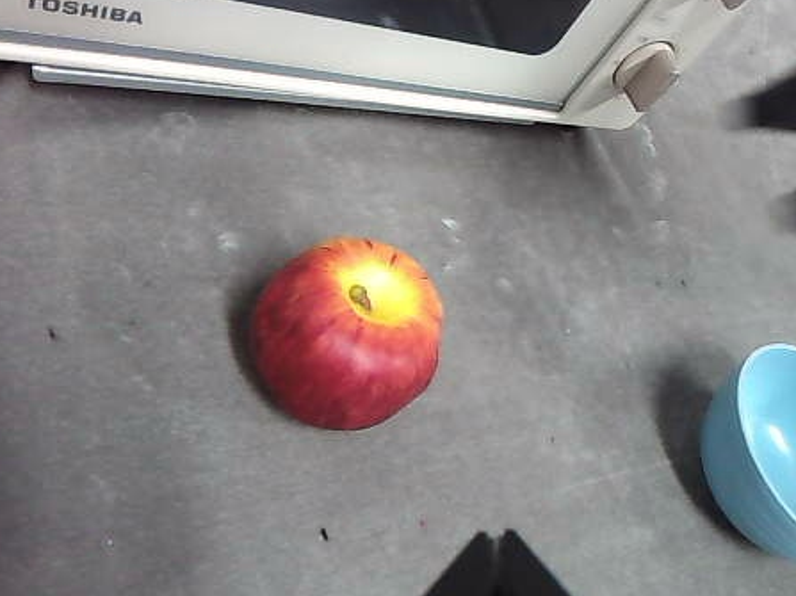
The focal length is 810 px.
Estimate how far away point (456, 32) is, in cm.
40.5
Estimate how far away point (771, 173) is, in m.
0.669
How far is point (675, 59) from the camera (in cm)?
46.6
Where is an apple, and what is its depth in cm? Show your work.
Location: (348, 335)
Edges: (264, 386), (431, 281)
Apparent size = √((431 - 264)² + (386 - 281)²) = 197 px
Physical size ≈ 7.8 cm
Distance from the camera = focal length · physical size / apparent size = 810 · 7.8 / 197 = 32.1 cm
